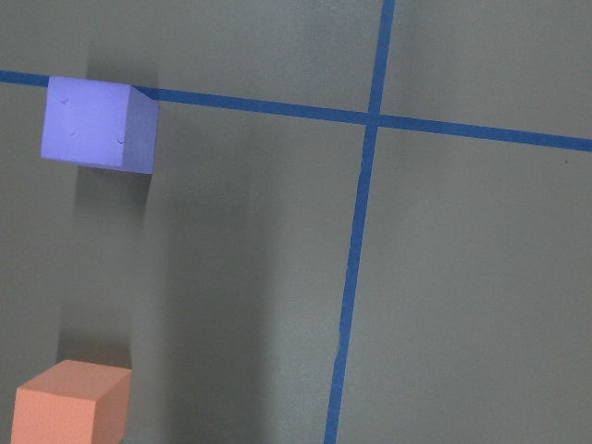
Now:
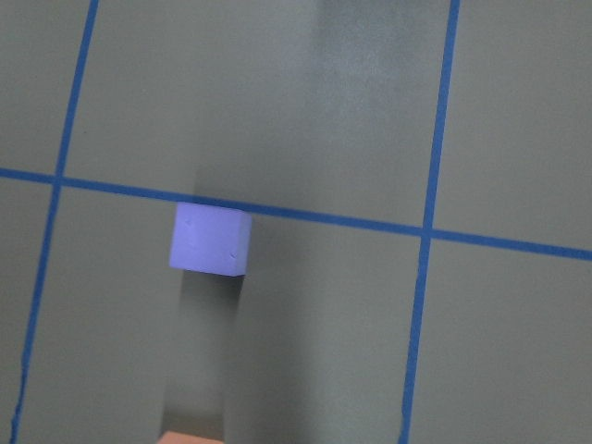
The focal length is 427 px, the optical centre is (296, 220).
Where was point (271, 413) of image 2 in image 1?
[190, 337]
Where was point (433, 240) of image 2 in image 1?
[380, 129]
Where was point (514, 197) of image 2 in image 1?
[480, 73]
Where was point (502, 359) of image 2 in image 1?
[461, 268]
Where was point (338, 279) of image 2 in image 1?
[266, 179]
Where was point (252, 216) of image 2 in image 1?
[158, 104]
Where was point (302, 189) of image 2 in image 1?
[221, 68]
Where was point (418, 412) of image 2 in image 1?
[361, 331]
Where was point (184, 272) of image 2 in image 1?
[79, 175]
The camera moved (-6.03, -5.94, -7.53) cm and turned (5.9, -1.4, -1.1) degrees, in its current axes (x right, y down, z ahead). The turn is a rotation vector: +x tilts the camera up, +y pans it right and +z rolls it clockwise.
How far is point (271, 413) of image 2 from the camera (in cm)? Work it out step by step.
Match in image 1: (190, 337)
Lens distortion: small
With the camera's turn undone = (190, 337) rotated by (-5.9, 1.4, 1.1) degrees = (195, 383)
Disparity in x = 195 - 271 = -76 px
Pixels from centre = 195 - 296 = -101 px
Depth = (focal length * move right - pixels from centre * move ahead) / disparity = (427 * (-6.03) - (-101) * (-7.53)) / (-76) = (-2574.81 - 760.53) / (-76) = -3335.34 / (-76) = 43.9 cm
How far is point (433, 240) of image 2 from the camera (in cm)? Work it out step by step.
Match in image 1: (380, 129)
Lens distortion: small
With the camera's turn undone = (380, 129) rotated by (-5.9, 1.4, 1.1) degrees = (391, 175)
Disparity in y = 175 - 240 = -65 px
Pixels from centre = 175 - 220 = -45 px
Depth = (focal length * move down - pixels from centre * move ahead) / disparity = (427 * (-5.94) - (-45) * (-7.53)) / (-65) = (-2536.38 - 338.85) / (-65) = -2875.23 / (-65) = 44.2 cm
